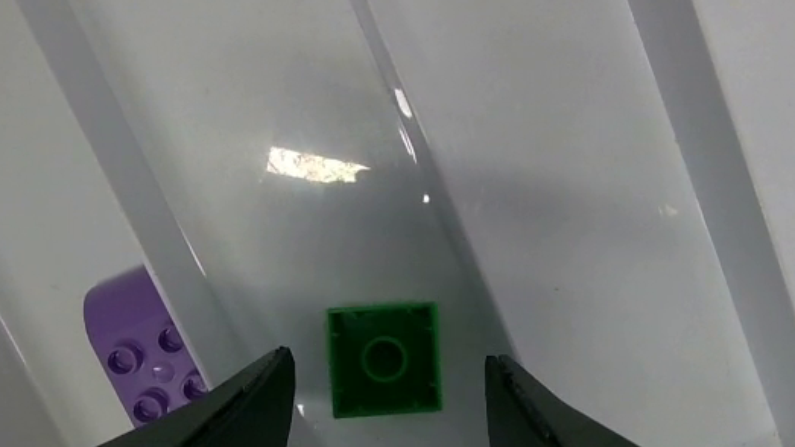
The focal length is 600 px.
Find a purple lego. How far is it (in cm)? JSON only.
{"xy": [134, 338], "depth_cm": 17.3}
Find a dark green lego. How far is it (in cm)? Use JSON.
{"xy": [385, 350], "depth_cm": 17.7}
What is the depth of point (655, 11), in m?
0.185
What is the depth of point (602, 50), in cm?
18.6
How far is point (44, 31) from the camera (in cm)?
17.5
